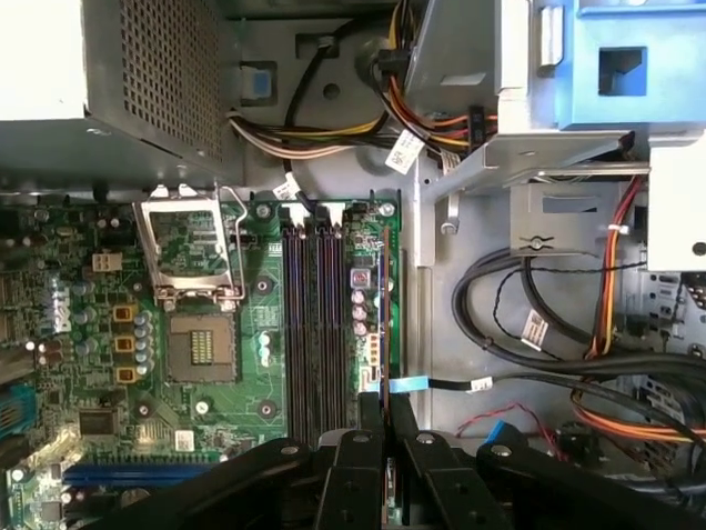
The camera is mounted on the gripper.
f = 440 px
Can you tell how much farther the camera is from the open processor socket at (197, 345) than from point (580, 70)? A rough figure will do. Reply in plain English.
From the viewpoint, the open processor socket at (197, 345) is farther than point (580, 70) by approximately 16 centimeters.
